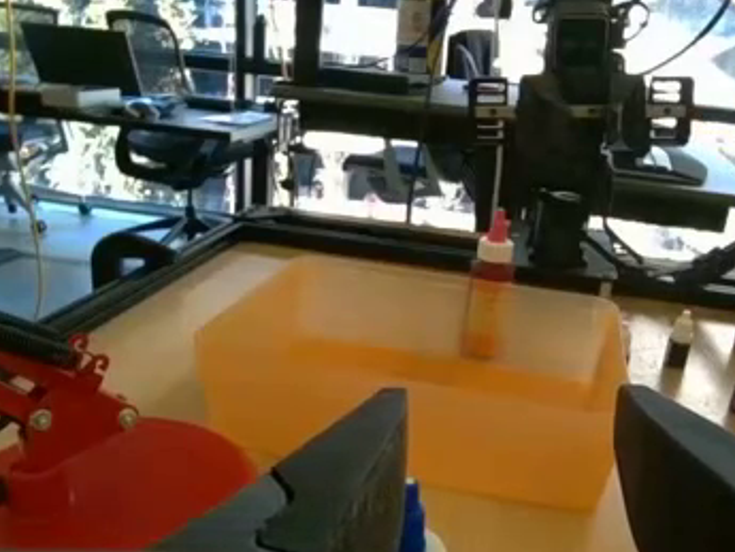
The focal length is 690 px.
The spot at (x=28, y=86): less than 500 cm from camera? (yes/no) Yes
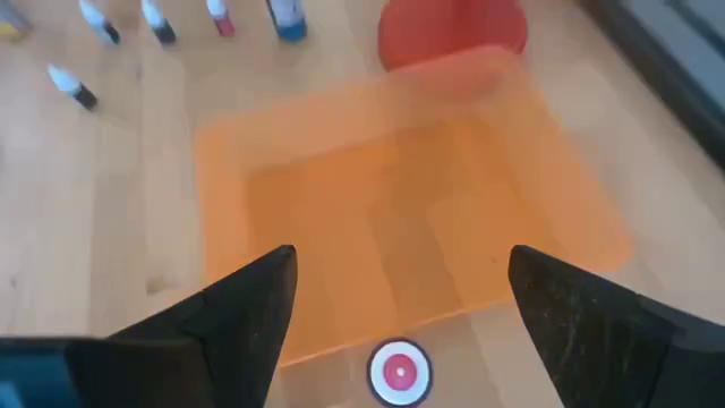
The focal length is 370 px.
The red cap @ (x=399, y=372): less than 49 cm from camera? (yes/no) Yes
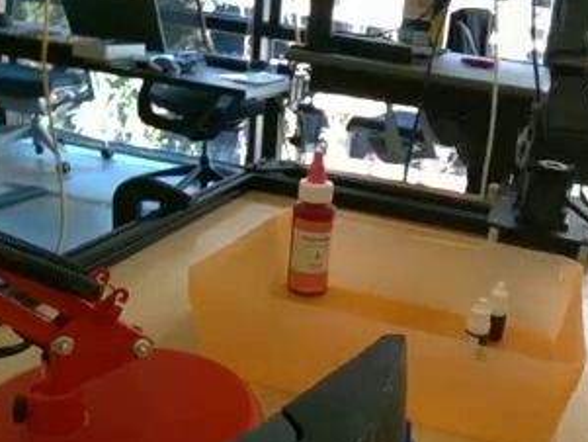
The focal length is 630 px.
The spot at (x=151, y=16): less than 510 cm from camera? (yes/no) Yes
